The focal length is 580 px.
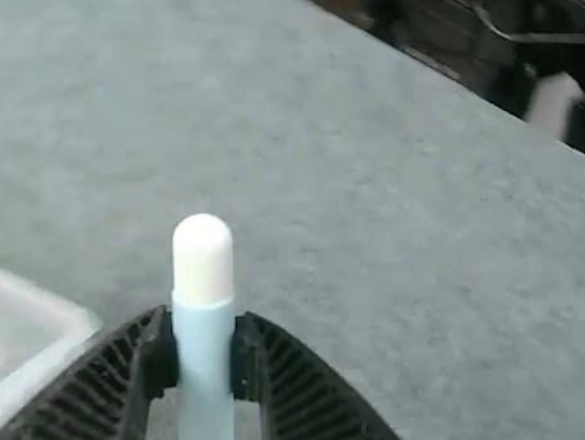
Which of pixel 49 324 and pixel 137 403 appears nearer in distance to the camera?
pixel 137 403

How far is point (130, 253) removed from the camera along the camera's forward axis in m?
0.359

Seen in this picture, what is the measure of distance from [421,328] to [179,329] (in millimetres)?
291

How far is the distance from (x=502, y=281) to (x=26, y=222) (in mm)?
319

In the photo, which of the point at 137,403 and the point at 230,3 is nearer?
the point at 137,403

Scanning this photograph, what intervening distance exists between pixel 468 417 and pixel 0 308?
11.58 inches

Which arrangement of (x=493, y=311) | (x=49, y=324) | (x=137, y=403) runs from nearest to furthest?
(x=137, y=403), (x=49, y=324), (x=493, y=311)

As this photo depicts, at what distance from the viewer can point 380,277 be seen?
1.292 feet

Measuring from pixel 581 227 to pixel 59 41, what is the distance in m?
0.400

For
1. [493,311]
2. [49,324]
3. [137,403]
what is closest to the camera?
[137,403]

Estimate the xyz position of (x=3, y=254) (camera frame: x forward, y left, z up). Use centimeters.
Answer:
(34.0, 17.6, -2.1)

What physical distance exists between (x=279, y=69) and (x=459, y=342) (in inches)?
9.07

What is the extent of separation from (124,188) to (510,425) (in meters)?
0.290

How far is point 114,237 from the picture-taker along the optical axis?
14.18 inches

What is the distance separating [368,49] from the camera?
462 mm

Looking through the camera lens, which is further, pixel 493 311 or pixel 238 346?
pixel 493 311

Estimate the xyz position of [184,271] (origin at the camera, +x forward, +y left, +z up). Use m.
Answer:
(0.117, 0.022, -0.010)

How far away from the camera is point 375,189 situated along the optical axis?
16.45 inches

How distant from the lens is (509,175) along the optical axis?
44.8 centimetres

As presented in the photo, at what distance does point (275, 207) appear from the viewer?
395mm

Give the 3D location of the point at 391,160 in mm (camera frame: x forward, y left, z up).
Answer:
(430, -72, 43)

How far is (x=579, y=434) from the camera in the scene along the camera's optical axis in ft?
1.266

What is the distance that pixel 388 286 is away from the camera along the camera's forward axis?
393 millimetres
